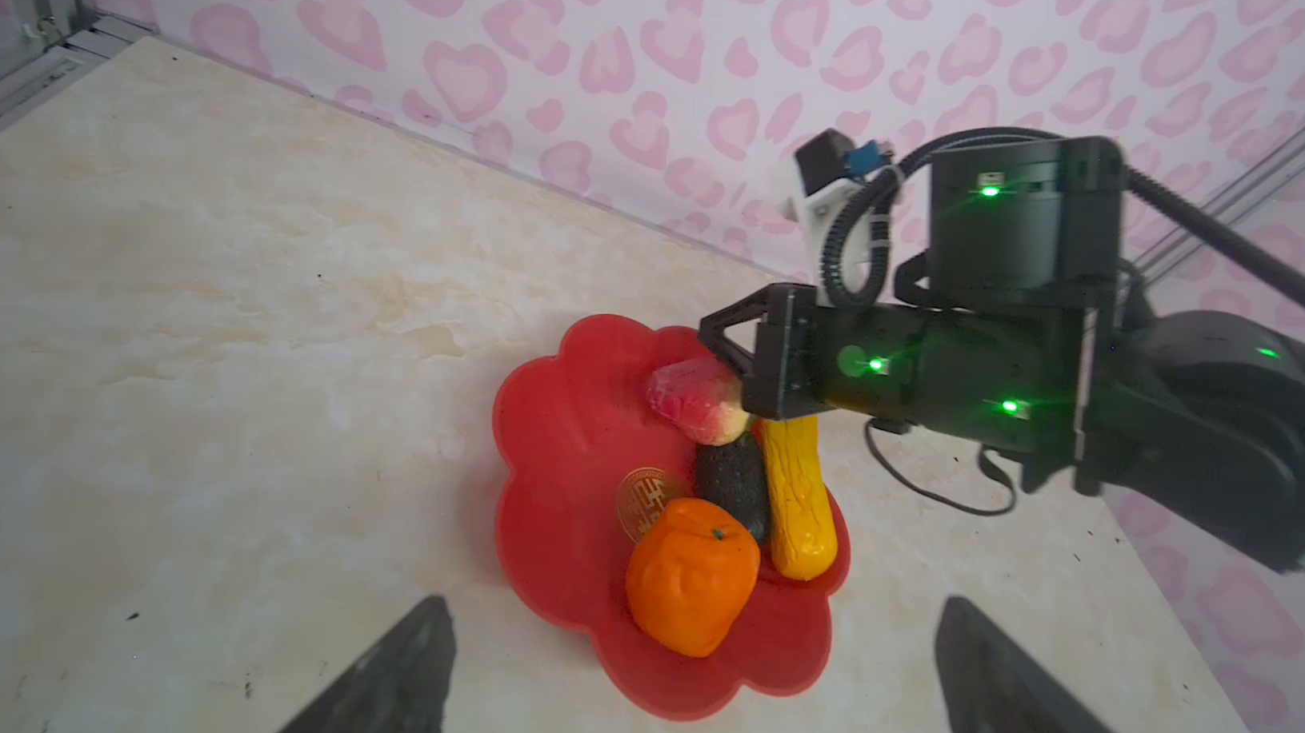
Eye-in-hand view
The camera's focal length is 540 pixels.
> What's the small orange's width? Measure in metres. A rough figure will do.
0.07
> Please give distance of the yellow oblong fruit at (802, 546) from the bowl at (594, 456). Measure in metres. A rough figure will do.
0.15
